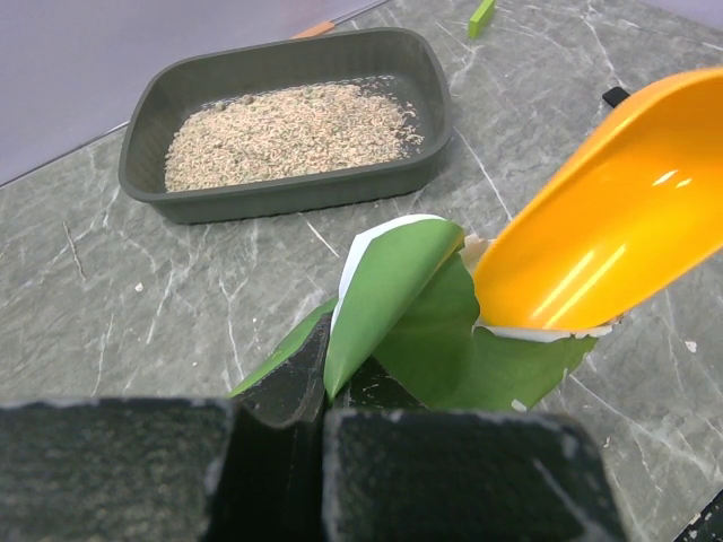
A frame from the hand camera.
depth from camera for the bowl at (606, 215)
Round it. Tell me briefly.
The depth is 16 cm.
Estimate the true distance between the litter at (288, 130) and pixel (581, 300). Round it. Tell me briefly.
I get 44 cm.
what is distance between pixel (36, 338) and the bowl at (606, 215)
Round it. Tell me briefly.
About 49 cm apart.
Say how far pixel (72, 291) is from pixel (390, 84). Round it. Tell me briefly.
approx 45 cm
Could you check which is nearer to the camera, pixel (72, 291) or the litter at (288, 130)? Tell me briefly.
Pixel (72, 291), by the look of it.
